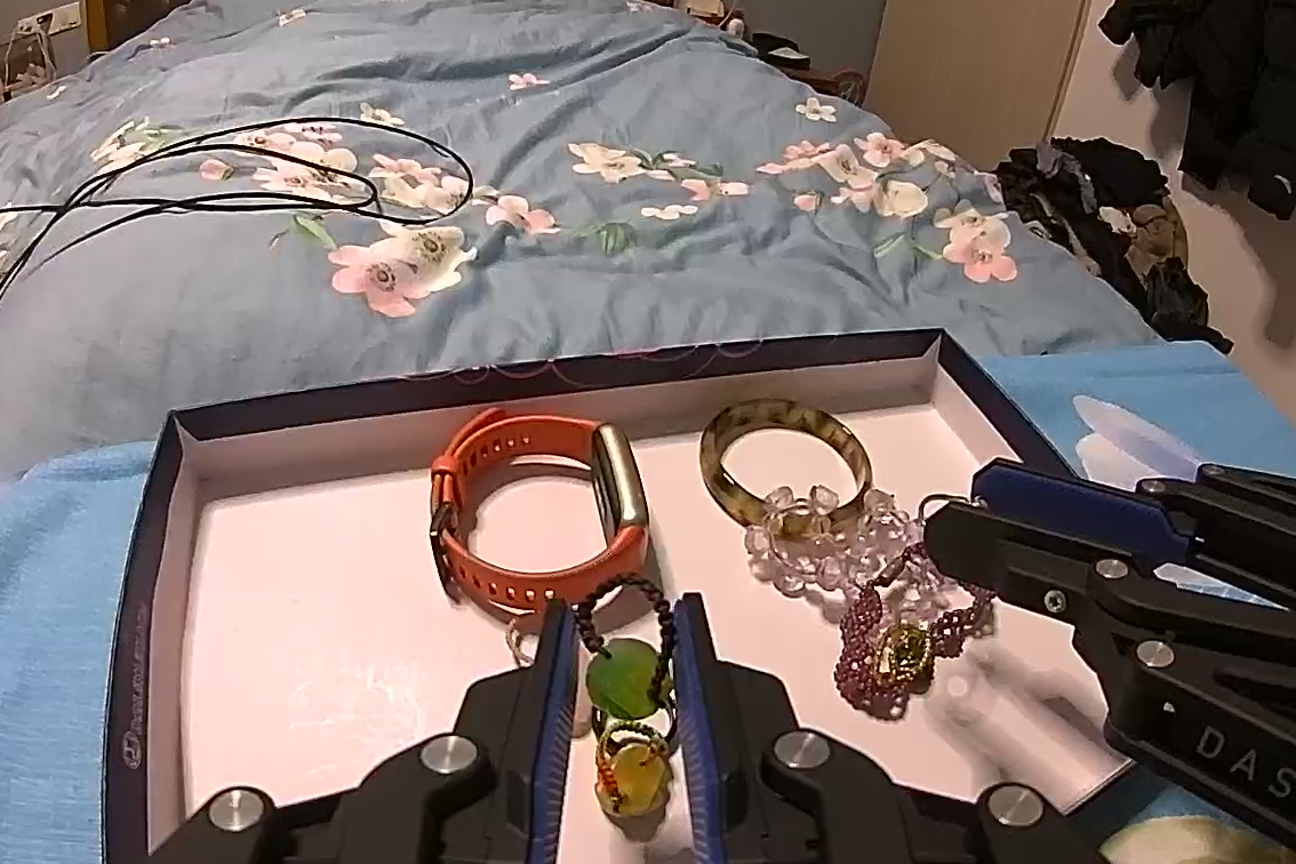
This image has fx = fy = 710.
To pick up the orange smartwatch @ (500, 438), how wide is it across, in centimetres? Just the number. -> 6.0
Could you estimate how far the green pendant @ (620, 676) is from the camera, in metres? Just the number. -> 0.121
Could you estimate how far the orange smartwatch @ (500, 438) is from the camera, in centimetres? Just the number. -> 22.4
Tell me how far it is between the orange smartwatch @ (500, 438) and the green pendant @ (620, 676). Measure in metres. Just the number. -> 0.118
